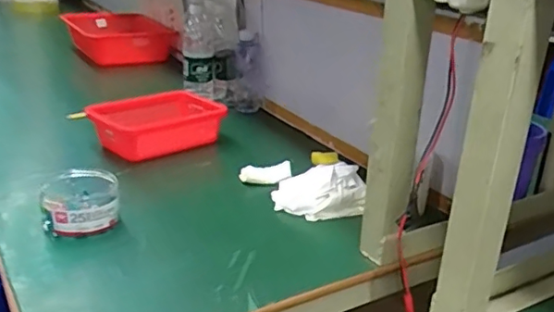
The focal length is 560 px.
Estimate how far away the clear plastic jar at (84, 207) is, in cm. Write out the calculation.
Edges: (39, 202), (119, 202)
Physical span ≈ 10.8 cm
Apparent span = 119 - 39 = 80 px
Depth = focal length · physical span / apparent span = 560 · 10.8 / 80 = 75.6 cm
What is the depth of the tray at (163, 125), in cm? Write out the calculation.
Edges: (96, 134), (227, 112)
Physical span ≈ 24.6 cm
Apparent span = √((227 - 96)² + (134 - 112)²) = 133 px
Depth = focal length · physical span / apparent span = 560 · 24.6 / 133 = 103.6 cm
